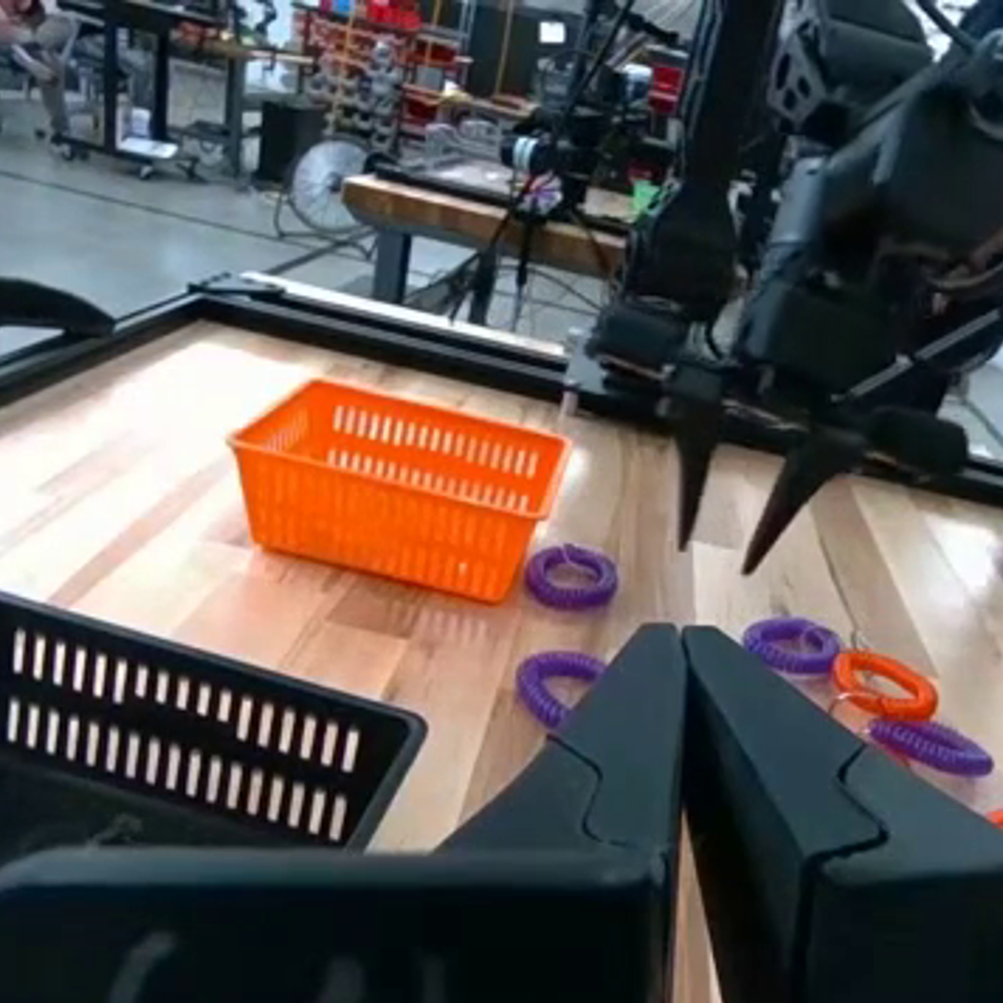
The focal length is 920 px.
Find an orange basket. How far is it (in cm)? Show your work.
Location: (398, 488)
Opposite edges: (232, 447), (536, 522)
Size in pixels = sqrt((536 - 232)^2 + (522 - 447)^2) = 313 px
Physical size: about 14.3 cm
Distance = focal length * physical size / size in pixels = 920 * 14.3 / 313 = 42.0 cm
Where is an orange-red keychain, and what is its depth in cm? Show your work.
Location: (905, 708)
Opposite edges: (834, 662), (935, 713)
Size in pixels = sqrt((935 - 834)^2 + (713 - 662)^2) = 113 px
Physical size: about 5.2 cm
Distance = focal length * physical size / size in pixels = 920 * 5.2 / 113 = 42.3 cm
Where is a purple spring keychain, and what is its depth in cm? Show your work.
Location: (793, 643)
Opposite edges: (754, 626), (830, 664)
Size in pixels = sqrt((830 - 754)^2 + (664 - 626)^2) = 85 px
Physical size: about 4.3 cm
Distance = focal length * physical size / size in pixels = 920 * 4.3 / 85 = 46.5 cm
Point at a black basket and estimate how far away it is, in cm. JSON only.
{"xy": [18, 731], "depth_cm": 29.3}
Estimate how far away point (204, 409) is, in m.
0.586
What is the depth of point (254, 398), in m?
0.625
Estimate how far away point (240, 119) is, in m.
4.094
